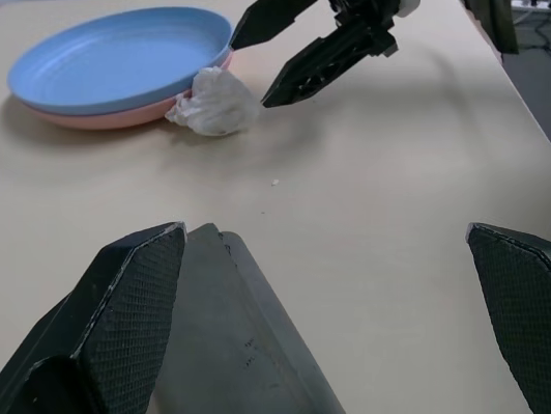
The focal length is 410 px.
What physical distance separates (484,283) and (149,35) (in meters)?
0.432

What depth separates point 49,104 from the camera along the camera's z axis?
0.990 feet

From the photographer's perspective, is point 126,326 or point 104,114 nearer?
point 126,326

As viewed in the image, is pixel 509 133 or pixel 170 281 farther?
pixel 509 133

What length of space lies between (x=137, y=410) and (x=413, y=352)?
5.65 inches

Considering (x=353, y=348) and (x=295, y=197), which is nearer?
(x=353, y=348)

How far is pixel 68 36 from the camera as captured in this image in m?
0.412

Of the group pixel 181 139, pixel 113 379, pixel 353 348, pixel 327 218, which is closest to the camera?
pixel 113 379

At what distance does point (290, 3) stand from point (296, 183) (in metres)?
0.131

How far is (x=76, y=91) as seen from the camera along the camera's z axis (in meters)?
0.363

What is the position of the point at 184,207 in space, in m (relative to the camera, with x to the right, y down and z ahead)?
(-0.058, 0.000, 0.264)

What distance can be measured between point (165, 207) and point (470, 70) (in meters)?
0.284

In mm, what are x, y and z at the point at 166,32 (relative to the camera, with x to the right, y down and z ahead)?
(-116, -185, 430)

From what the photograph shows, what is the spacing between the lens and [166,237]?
0.297ft

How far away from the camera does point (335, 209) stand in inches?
9.83

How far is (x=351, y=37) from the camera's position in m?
0.240

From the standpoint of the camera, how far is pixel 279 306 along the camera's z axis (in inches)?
7.58

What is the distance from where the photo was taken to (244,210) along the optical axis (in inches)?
10.13

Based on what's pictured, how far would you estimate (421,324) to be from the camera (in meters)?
0.192

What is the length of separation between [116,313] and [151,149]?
25.8 centimetres

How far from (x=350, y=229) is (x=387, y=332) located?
0.065m

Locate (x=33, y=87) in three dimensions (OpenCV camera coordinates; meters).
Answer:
(-0.212, -0.105, 0.358)

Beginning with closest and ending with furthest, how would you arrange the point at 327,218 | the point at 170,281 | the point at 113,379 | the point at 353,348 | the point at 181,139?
the point at 113,379 → the point at 170,281 → the point at 353,348 → the point at 327,218 → the point at 181,139
